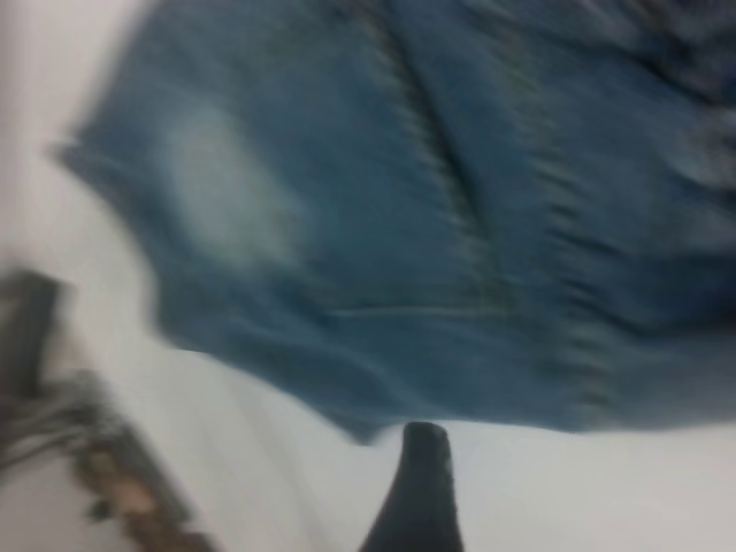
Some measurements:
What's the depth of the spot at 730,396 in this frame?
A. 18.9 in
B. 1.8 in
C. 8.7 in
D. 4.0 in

C

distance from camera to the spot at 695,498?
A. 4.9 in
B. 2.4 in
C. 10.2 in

C

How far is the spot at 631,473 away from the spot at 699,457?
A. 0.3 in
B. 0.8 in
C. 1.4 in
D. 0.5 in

C

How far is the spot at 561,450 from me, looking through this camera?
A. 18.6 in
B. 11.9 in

B

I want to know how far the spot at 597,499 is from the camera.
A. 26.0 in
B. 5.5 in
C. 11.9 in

C

